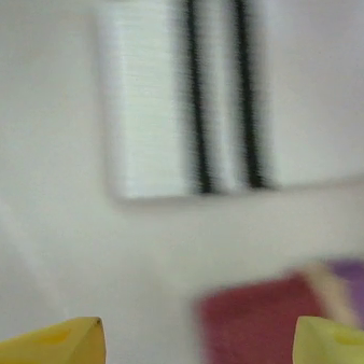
Question: How far to the side of the end effector does the white cuff at pixel <175, 90> lie? Roughly is fine.
Answer: 1 cm to the left

Question: How far does the arm still need to advance before the fingertips are even with the white cuff at pixel <175, 90>? Roughly is fine.
Answer: ~9 cm

Question: From the camera's perspective on the wrist, up or down to point at the white cuff at pixel <175, 90>?
Answer: Up

